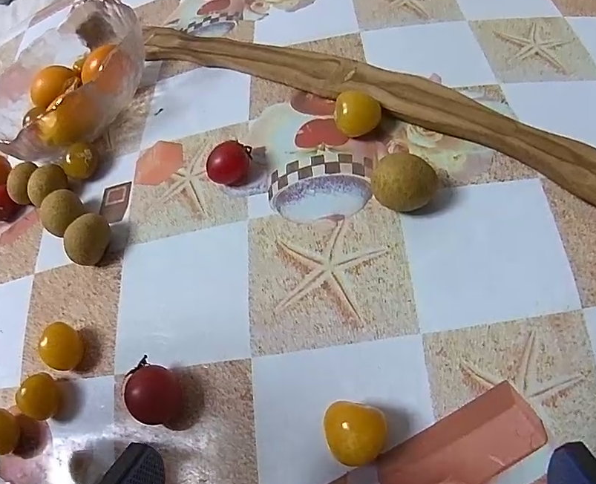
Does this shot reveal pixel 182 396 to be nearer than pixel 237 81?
Yes

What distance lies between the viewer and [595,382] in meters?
0.137

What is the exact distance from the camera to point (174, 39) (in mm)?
291

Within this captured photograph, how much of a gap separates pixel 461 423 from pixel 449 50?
0.658ft

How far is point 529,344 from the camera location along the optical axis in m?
0.151

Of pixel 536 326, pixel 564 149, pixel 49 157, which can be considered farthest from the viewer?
pixel 49 157

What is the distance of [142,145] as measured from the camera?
25.3 centimetres

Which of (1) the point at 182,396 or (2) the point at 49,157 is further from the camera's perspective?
(2) the point at 49,157

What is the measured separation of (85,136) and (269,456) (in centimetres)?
20.7

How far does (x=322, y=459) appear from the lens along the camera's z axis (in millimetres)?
149

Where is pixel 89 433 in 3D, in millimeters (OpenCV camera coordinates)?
(-96, 80, 176)

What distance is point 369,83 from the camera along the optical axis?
0.220 meters

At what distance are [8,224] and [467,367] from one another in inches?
11.10

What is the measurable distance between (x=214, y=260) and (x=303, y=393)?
7.2 centimetres

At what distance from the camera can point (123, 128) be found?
26.7 cm

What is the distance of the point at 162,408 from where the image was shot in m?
0.159

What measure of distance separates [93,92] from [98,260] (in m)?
0.096

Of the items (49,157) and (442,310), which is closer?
(442,310)

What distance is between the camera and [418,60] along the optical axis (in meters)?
0.236

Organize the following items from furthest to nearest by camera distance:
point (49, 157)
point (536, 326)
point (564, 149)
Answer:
point (49, 157)
point (564, 149)
point (536, 326)

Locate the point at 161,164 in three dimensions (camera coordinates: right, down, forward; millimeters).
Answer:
(-75, -44, 240)

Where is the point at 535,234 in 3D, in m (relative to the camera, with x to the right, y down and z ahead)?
(0.098, -0.006, 0.172)

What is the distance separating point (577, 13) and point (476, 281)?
8.44 inches
